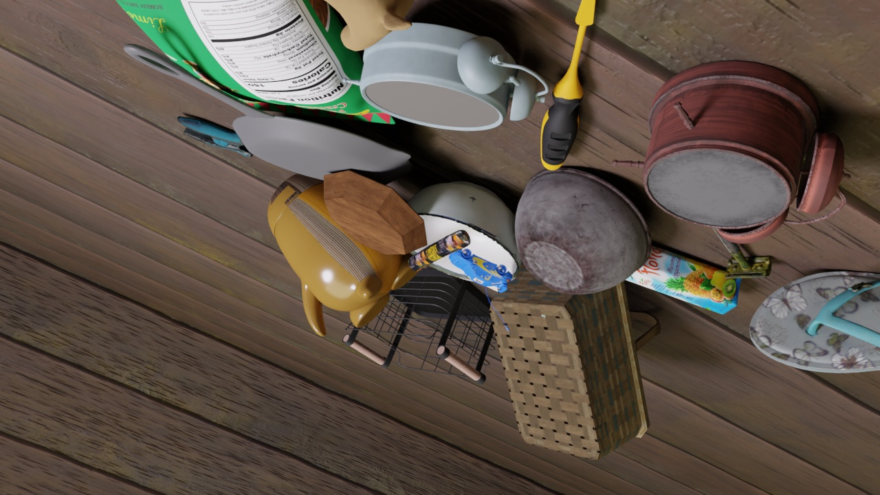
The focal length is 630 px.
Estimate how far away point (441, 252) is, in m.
0.692
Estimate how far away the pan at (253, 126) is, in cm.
62.7
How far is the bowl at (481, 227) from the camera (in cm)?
73.1
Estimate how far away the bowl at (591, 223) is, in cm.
63.9
